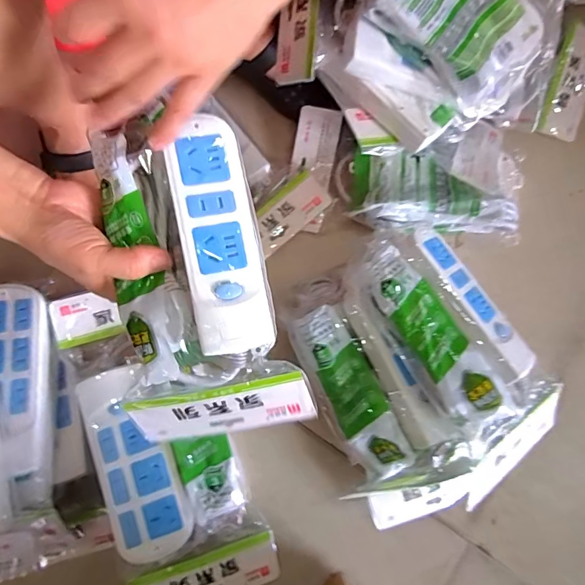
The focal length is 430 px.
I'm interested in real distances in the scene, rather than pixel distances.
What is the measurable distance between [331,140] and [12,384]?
451 millimetres

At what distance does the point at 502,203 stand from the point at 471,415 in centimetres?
26.7

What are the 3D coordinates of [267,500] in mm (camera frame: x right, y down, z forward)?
(-28, 236, 494)

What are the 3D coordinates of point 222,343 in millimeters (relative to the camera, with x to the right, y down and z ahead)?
(-50, 36, 306)

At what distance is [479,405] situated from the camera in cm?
37.5

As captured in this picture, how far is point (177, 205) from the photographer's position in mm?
305

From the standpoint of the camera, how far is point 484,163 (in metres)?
0.51

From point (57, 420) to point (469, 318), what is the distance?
444 millimetres

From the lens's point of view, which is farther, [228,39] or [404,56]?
[404,56]

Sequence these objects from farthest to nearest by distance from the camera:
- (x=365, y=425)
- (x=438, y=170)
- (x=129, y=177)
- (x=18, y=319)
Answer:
(x=438, y=170)
(x=18, y=319)
(x=365, y=425)
(x=129, y=177)

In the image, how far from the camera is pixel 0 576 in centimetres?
37.4

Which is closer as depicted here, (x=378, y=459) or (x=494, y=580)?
(x=378, y=459)

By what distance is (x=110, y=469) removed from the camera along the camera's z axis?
1.425 feet

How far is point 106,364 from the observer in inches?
18.52

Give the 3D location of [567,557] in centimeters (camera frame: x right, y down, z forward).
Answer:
(29.9, 28.8, 47.2)

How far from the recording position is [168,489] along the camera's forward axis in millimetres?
436

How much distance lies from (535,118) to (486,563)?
526mm

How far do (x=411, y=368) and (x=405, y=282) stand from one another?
7.8cm

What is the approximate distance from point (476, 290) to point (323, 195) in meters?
0.22

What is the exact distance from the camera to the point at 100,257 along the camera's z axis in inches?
11.81

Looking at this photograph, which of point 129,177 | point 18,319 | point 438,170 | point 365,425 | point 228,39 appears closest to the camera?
point 228,39

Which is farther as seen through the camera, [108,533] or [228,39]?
[108,533]

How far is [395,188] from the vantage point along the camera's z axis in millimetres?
513
